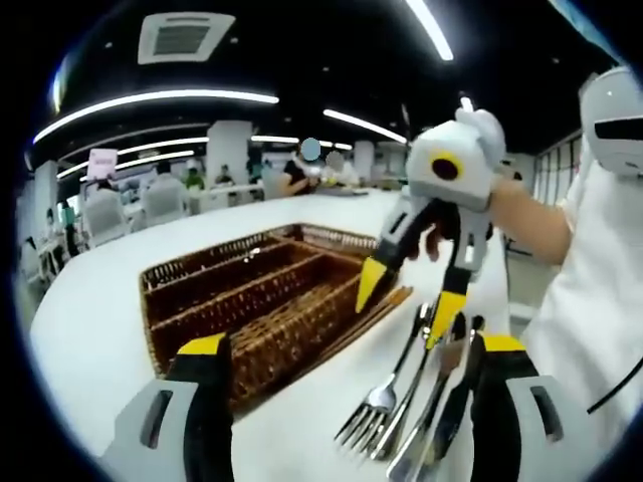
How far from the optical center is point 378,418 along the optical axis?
118 mm

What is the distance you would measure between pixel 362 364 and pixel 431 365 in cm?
6.7

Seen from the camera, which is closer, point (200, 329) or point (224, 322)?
point (200, 329)

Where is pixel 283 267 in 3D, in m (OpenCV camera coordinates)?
(-0.090, 0.034, 0.344)

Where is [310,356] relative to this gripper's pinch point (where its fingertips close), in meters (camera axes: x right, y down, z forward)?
(-0.022, 0.050, 0.050)

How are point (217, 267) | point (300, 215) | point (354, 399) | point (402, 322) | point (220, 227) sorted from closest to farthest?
point (354, 399) → point (402, 322) → point (217, 267) → point (220, 227) → point (300, 215)

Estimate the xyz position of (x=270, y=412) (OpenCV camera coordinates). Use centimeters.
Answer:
(-5.1, 12.5, 11.8)

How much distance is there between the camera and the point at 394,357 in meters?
0.178

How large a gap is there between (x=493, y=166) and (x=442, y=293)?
11.9 cm

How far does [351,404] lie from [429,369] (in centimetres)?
8.0

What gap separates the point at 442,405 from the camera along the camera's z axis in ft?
0.394

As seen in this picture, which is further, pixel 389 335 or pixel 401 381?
pixel 389 335

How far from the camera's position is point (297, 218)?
721mm

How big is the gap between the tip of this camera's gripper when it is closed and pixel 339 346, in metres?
0.082

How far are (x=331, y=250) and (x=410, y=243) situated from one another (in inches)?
9.62

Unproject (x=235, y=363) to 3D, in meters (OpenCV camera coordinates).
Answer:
(-0.069, 0.078, 0.115)

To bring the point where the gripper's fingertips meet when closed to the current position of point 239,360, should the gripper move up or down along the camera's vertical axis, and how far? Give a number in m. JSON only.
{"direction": "down", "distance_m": 0.026}

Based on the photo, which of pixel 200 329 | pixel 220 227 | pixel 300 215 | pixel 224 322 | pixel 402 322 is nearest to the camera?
pixel 200 329

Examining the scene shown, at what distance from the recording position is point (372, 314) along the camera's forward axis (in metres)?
0.239

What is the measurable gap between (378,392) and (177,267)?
0.325 m

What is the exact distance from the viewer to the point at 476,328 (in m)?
0.198

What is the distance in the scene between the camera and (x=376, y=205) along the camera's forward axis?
1.000m

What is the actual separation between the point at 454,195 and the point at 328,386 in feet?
0.633

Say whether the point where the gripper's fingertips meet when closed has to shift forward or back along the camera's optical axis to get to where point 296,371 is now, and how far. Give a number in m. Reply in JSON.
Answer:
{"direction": "forward", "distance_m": 0.036}

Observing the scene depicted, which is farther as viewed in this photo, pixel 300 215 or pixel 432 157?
pixel 300 215

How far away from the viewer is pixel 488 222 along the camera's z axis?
0.154 metres

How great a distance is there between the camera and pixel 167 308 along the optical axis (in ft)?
0.645
